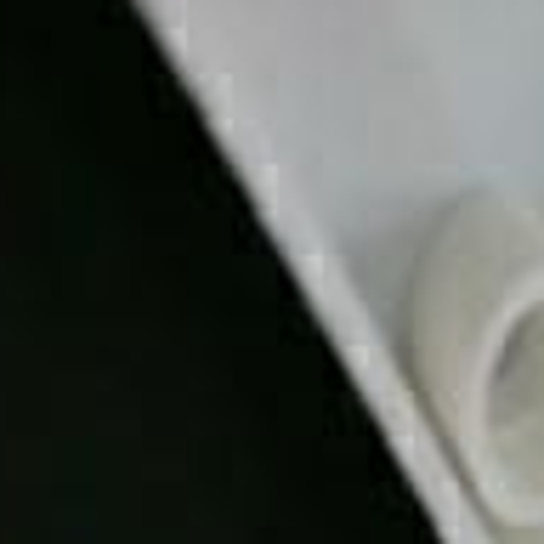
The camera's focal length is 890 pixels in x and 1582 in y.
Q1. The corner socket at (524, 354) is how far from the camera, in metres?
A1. 0.194 metres

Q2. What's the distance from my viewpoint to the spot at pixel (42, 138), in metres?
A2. 0.172 metres

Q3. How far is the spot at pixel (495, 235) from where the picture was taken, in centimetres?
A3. 18.8 centimetres

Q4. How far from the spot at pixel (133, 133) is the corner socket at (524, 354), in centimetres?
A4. 8.6 centimetres

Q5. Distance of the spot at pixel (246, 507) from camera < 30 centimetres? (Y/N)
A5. Y

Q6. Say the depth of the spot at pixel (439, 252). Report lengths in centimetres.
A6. 19.0 centimetres

